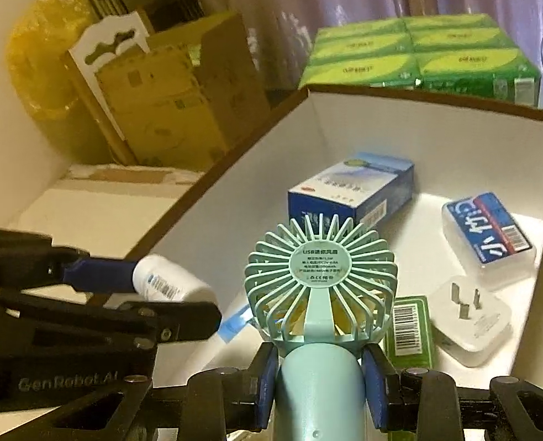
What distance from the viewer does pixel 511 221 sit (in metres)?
0.300

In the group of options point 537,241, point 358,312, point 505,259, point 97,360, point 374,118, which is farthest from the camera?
point 374,118

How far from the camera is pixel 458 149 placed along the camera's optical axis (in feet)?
1.108

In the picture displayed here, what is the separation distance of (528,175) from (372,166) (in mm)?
144

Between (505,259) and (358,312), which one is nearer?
(358,312)

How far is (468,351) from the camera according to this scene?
0.242 m

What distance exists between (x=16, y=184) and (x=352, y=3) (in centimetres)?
139.9

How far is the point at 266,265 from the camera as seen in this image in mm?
152

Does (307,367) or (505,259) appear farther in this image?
(505,259)

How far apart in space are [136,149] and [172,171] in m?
0.202

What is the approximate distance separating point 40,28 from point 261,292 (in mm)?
1372

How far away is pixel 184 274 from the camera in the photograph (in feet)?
0.647

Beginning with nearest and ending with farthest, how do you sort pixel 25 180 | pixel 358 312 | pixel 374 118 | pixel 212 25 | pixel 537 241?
pixel 358 312
pixel 537 241
pixel 374 118
pixel 212 25
pixel 25 180

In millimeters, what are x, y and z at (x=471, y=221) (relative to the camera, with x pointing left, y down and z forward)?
(-164, -1, 313)

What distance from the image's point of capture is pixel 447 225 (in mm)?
338

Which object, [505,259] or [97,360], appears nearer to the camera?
[97,360]

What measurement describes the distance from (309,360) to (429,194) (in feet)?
1.037

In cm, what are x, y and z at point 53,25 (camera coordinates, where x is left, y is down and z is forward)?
(72.6, -64.5, 111.0)

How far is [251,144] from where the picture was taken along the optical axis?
35.3 centimetres

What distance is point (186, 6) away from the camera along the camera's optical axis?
5.449ft

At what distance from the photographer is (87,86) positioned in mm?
1164

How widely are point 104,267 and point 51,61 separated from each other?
1258 mm

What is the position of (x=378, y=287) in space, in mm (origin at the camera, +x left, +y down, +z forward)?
(-37, 23, 137)
